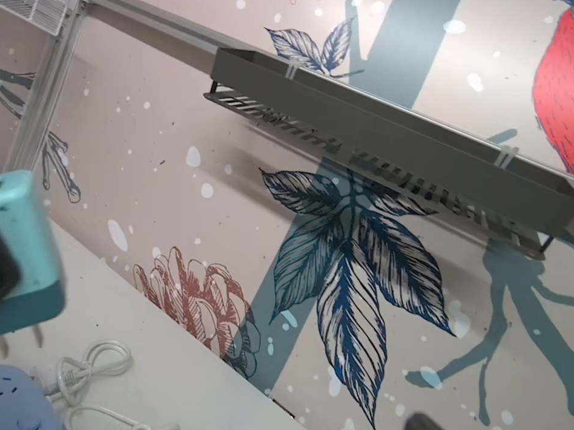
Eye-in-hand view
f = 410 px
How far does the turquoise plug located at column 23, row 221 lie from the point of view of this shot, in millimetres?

111 mm.

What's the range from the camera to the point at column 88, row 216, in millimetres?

735 mm.

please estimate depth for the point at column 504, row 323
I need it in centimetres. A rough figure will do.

58 cm.

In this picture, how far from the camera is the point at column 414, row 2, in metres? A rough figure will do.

0.61 m.

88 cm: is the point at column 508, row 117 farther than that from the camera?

No.

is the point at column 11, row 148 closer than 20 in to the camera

No.

